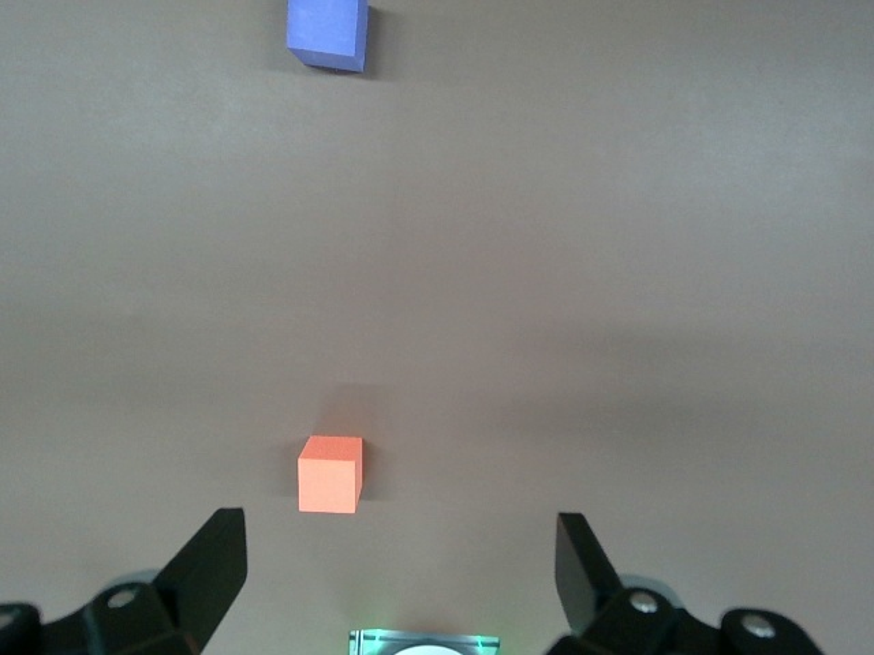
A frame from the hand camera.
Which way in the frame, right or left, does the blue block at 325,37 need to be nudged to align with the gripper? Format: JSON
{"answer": "right"}
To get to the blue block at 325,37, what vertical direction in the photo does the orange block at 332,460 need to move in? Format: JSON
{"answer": "up"}
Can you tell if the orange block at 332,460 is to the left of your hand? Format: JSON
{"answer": true}
